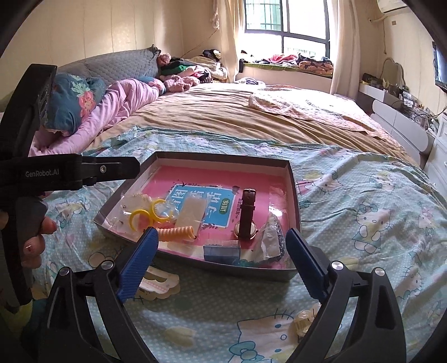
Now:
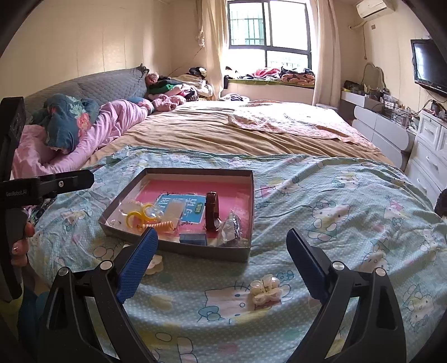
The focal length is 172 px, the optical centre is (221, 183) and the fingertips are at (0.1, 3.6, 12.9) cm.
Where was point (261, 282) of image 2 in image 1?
[311, 312]
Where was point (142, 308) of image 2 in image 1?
[154, 343]
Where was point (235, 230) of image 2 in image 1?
[280, 243]
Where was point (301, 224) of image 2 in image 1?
[346, 231]
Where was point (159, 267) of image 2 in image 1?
[174, 289]
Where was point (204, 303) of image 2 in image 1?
[237, 338]
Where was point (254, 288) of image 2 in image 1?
[300, 319]
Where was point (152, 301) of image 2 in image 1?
[166, 336]
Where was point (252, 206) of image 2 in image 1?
[294, 207]
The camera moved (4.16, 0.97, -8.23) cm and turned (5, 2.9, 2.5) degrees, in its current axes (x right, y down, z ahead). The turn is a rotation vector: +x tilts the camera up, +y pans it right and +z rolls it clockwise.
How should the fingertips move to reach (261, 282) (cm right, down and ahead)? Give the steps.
Match in image 1: (311, 312)
Lens distortion: too large to triangulate
Estimated depth ≈ 20.0 cm
Right of the camera ≈ 5.4 cm
Down from the camera ≈ 13.4 cm
From the fingertips = (right, down, depth) - fingertips = (5.4, 13.4, 20.0) - (0.1, 3.6, 12.9) = (5.3, 9.8, 7.1) cm
Between the fingers? no
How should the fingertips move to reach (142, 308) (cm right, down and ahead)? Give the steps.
Match in image 1: (154, 343)
Lens distortion: too large to triangulate
Estimated depth ≈ 17.8 cm
Right of the camera ≈ -11.5 cm
Down from the camera ≈ 18.1 cm
From the fingertips = (right, down, depth) - fingertips = (-11.5, 18.1, 17.8) - (0.1, 3.6, 12.9) = (-11.6, 14.5, 4.9) cm
Between the fingers? no
